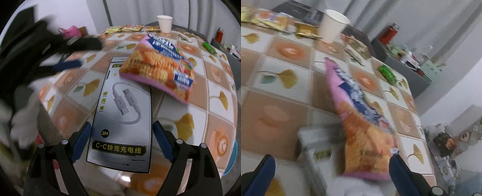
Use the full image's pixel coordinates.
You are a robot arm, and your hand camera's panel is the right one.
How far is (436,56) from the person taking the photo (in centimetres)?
151.5

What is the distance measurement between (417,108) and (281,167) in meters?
1.531

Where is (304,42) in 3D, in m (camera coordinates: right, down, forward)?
(-0.139, -0.147, 0.382)

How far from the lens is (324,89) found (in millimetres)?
301

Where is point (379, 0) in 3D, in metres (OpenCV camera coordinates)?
(0.155, -0.672, 0.984)

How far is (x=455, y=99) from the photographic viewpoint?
1.412m

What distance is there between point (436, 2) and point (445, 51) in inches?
20.22

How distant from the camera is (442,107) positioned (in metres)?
1.465

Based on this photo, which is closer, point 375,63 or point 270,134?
point 270,134

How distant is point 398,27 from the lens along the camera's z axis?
1.187m

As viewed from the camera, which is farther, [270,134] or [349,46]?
[349,46]

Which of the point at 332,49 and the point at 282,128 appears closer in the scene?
the point at 282,128

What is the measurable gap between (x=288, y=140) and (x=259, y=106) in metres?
0.064

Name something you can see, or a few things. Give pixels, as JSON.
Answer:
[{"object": "snack bag", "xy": [362, 133]}]

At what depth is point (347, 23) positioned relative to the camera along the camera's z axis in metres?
0.419

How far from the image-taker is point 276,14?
0.369 meters

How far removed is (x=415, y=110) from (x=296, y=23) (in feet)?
1.495

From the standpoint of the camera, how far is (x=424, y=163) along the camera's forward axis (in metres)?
0.349
